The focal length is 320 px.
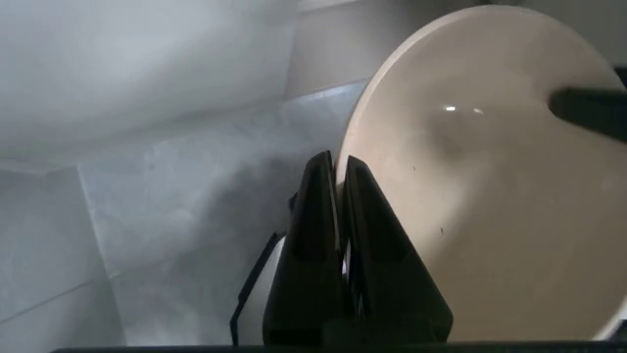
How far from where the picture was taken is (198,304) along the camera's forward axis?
2.222 feet

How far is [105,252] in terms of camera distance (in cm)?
63.4

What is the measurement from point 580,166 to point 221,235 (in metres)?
0.634

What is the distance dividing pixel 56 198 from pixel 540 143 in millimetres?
682

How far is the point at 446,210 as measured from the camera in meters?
0.174

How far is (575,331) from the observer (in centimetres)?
12.6

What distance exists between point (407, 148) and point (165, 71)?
12.00 inches

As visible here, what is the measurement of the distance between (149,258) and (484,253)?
66.0 cm

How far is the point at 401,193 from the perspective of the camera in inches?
6.49

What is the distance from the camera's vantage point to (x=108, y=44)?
28.0 cm

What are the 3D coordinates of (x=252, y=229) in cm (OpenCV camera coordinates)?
(-13.2, 10.9, 69.5)

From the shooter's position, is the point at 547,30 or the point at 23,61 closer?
the point at 547,30

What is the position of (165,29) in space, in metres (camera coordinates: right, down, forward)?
(-0.132, -0.133, 0.282)

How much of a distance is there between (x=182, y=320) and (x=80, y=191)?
331 millimetres

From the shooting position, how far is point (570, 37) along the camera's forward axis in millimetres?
128

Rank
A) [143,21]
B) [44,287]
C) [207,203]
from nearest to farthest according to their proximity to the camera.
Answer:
[143,21]
[44,287]
[207,203]

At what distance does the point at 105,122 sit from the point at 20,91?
13.5 cm

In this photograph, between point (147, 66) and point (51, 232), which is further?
point (51, 232)

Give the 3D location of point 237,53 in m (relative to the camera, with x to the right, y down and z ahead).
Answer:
(-0.084, -0.140, 0.354)

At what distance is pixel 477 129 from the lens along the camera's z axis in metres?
0.168

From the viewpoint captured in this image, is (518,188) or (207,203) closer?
(518,188)

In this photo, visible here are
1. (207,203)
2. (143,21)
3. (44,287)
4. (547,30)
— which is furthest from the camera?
(207,203)

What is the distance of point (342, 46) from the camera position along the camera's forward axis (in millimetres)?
530
